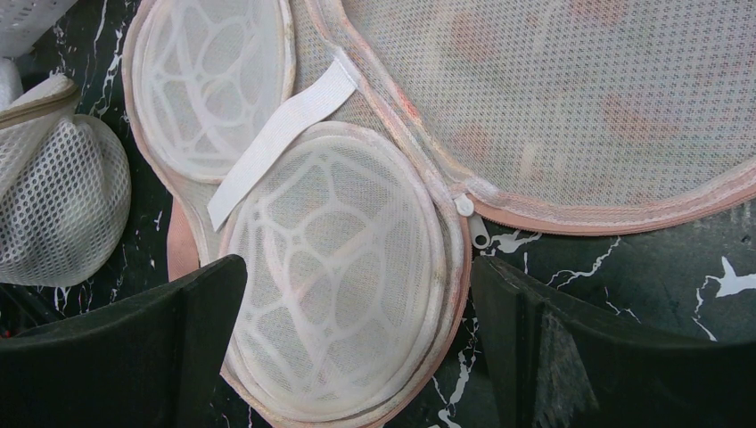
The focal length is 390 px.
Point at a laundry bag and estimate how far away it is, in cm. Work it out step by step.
Pixel: (350, 124)
Edges: (181, 213), (709, 213)
Apparent size = 709 - 181 = 528 px
Real size: about 28.1 cm
Depth = focal length * real size / apparent size = 390 * 28.1 / 528 = 20.8 cm
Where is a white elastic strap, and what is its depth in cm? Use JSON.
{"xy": [308, 107], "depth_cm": 21.2}
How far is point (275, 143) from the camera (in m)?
0.22
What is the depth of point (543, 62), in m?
0.17
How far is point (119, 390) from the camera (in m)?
0.07
